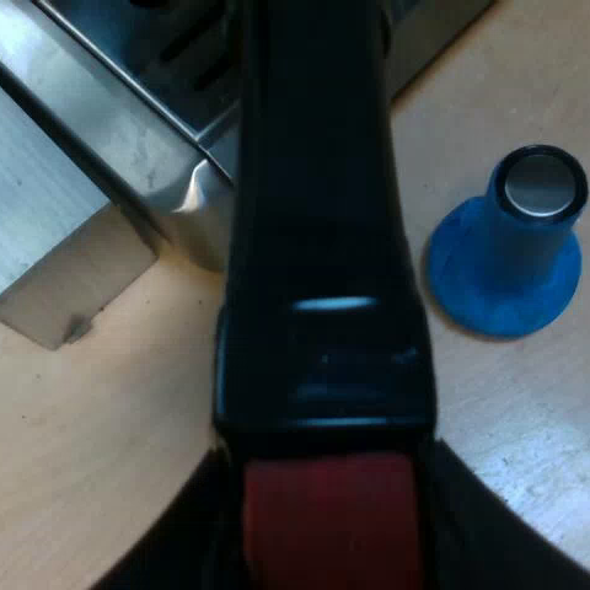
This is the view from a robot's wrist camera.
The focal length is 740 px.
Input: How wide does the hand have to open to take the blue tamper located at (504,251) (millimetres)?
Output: 47
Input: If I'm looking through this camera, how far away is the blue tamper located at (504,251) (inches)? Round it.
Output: 8
